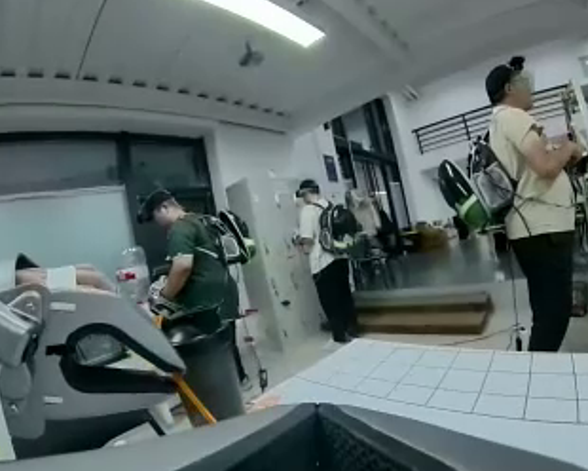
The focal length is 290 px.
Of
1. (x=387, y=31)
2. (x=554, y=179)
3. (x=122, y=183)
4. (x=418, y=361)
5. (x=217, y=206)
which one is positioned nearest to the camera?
(x=418, y=361)

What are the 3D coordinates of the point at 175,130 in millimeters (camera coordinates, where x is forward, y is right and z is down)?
(3009, -1307, -1165)

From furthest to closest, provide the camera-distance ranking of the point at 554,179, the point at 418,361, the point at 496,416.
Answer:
the point at 554,179
the point at 418,361
the point at 496,416

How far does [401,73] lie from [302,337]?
309.0 centimetres

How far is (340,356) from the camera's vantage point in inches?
23.83

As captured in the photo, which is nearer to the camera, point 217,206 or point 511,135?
point 511,135

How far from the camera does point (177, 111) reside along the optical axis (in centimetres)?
279.0

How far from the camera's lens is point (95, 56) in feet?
6.238

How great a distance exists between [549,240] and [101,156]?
358.2 centimetres

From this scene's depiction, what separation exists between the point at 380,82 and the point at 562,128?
503.2 centimetres

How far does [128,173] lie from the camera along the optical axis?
2781 millimetres

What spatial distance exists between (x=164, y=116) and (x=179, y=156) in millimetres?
554

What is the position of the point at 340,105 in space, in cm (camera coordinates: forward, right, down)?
(336.1, 55.1, -160.2)

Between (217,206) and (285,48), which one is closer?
(285,48)

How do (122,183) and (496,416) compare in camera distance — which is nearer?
(496,416)

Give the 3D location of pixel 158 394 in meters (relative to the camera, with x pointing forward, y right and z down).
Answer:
(0.189, -0.104, 0.117)

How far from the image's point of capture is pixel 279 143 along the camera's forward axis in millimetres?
3872

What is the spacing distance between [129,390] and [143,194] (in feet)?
10.180

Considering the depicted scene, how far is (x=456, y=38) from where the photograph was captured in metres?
2.381

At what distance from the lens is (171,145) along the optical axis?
10.327 feet

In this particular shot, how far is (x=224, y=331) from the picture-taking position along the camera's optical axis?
1.111ft

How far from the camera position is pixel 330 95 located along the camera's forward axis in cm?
340.7

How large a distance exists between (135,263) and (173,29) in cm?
182.9
